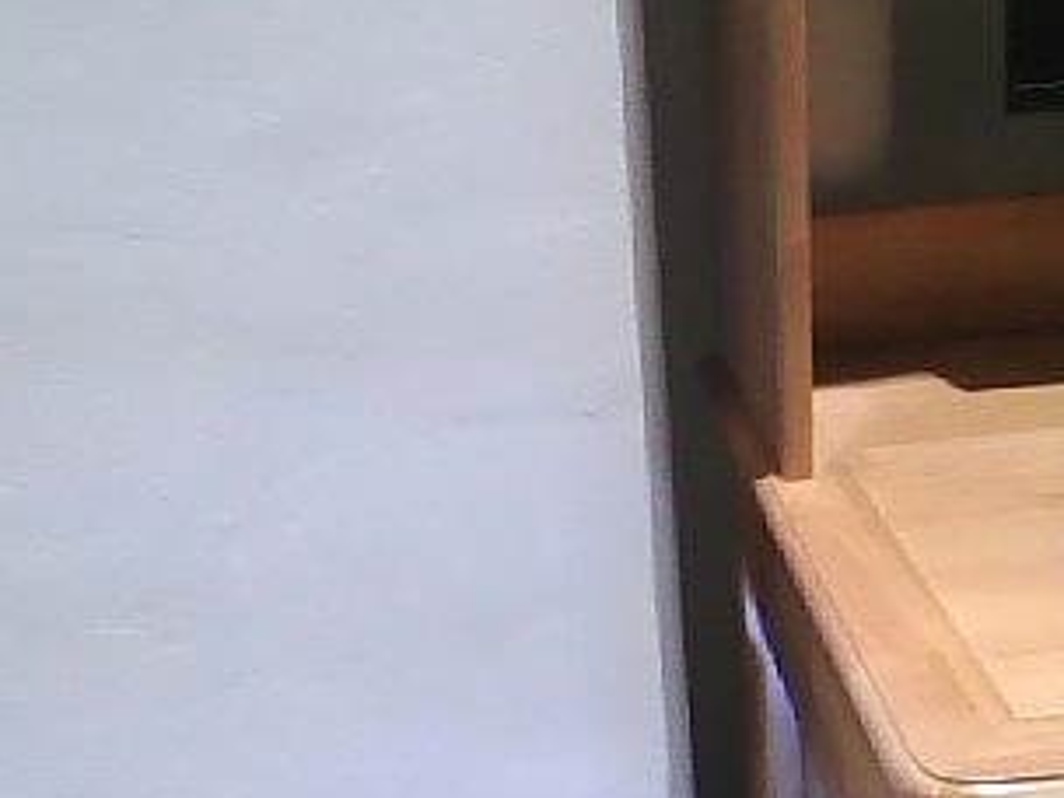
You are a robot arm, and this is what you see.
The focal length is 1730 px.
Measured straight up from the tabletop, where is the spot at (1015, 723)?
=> 0.000 m
